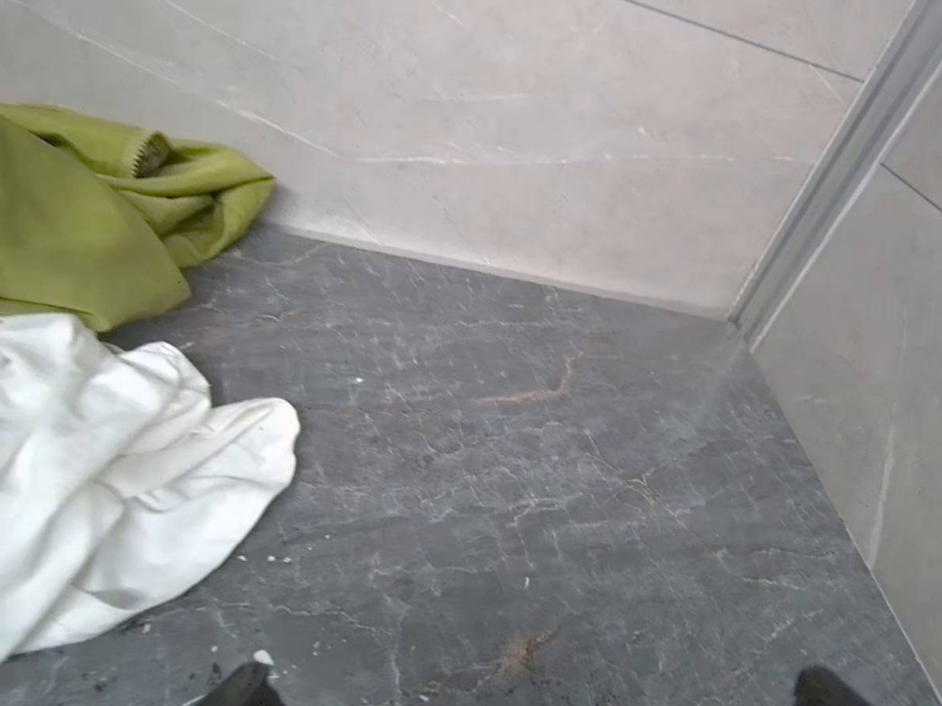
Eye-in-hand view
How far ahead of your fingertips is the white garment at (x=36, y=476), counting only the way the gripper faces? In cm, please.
I'd say 12.4 centimeters.
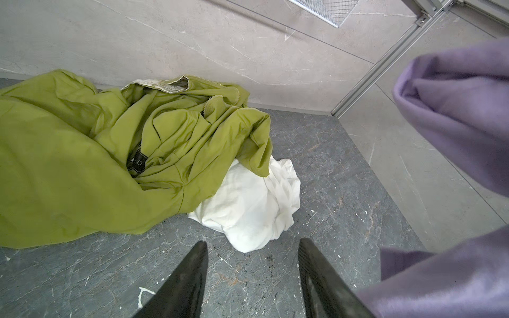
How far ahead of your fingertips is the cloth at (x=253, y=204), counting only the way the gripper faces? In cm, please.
I'd say 19.2 centimeters.
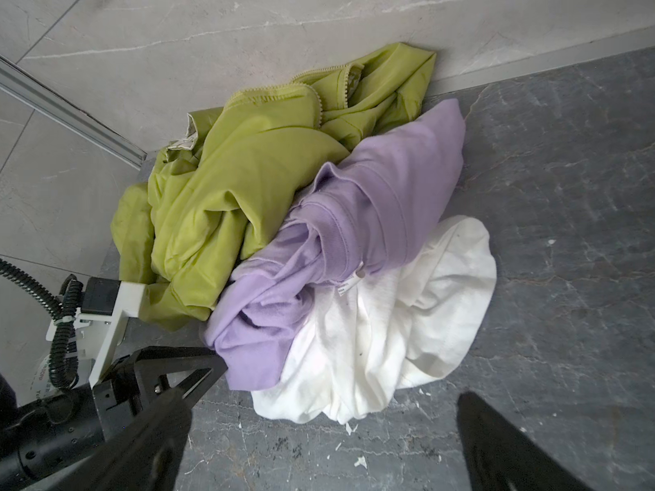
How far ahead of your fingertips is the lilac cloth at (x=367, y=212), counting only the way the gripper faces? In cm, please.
I'd say 12.2 centimeters.
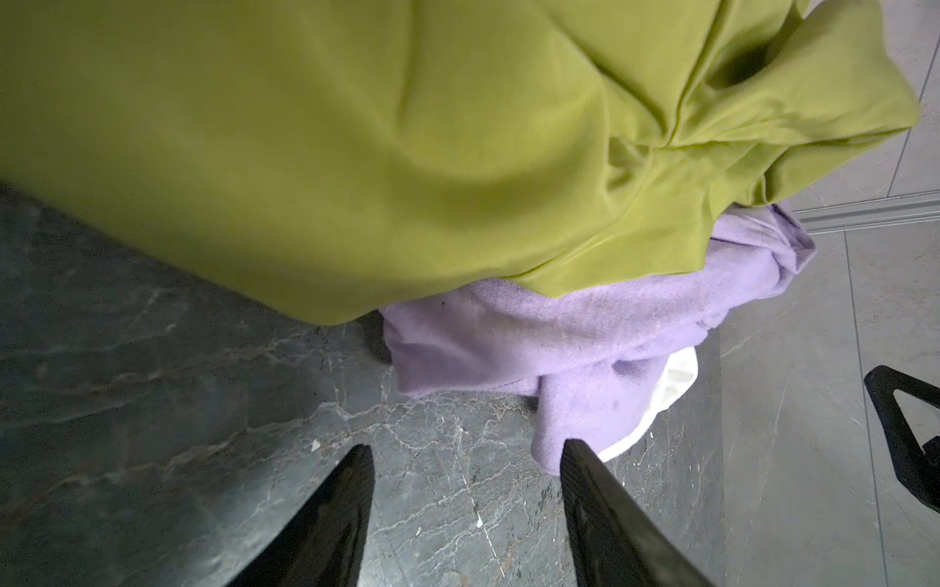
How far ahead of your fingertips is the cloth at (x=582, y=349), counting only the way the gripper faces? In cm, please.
I'd say 3.5 centimeters.
